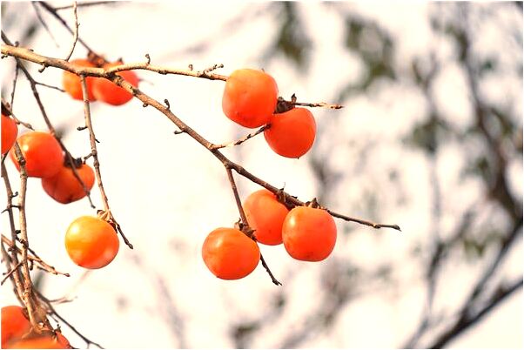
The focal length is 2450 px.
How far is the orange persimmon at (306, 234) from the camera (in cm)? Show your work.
Opposite edges: (308, 206), (308, 262)
Actual size ≈ 5.9 cm
Apparent size = 262 - 206 = 56 px
Distance from the camera = focal length × actual size / apparent size = 2450 × 5.9 / 56 = 258.1 cm
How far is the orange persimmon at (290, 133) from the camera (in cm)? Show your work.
Opposite edges: (263, 133), (316, 133)
Actual size ≈ 5.6 cm
Apparent size = 316 - 263 = 53 px
Distance from the camera = focal length × actual size / apparent size = 2450 × 5.6 / 53 = 258.9 cm
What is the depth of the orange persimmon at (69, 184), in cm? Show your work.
Opposite edges: (48, 195), (93, 170)
Actual size ≈ 6.0 cm
Apparent size = √((93 - 48)² + (195 - 170)²) = 51 px
Distance from the camera = focal length × actual size / apparent size = 2450 × 6.0 / 51 = 288.2 cm
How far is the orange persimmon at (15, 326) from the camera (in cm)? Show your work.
Opposite edges: (5, 306), (5, 347)
Actual size ≈ 4.3 cm
Apparent size = 347 - 306 = 41 px
Distance from the camera = focal length × actual size / apparent size = 2450 × 4.3 / 41 = 257.0 cm
